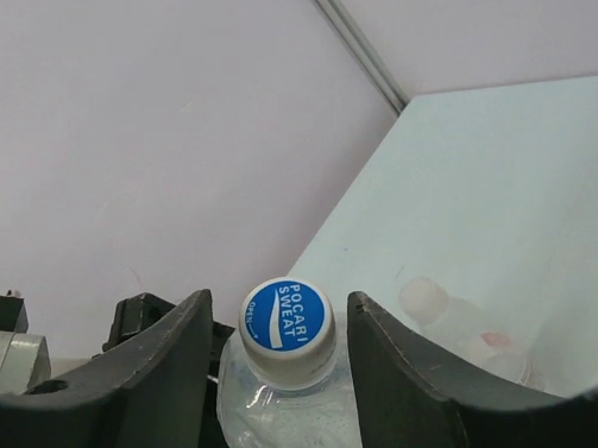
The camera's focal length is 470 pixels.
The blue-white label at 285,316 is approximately 1.0 in in width.
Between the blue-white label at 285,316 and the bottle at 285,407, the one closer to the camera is the blue-white label.
